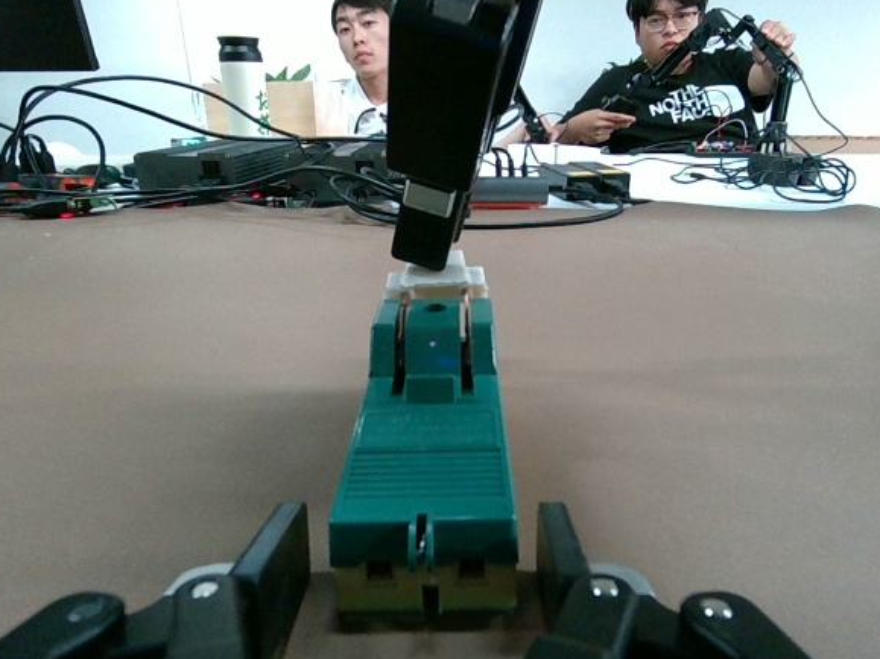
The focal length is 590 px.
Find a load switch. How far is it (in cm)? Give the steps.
Position in the image: (424, 477)
Edge pixels: (349, 448), (507, 440)
Size in pixels = √((507 - 349)² + (448 - 440)²) = 158 px
Physical size ≈ 4.2 cm
Depth = focal length · physical size / size in pixels = 590 · 4.2 / 158 = 15.7 cm
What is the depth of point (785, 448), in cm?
20.7
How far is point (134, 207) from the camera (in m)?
0.65
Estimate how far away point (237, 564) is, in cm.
12.3
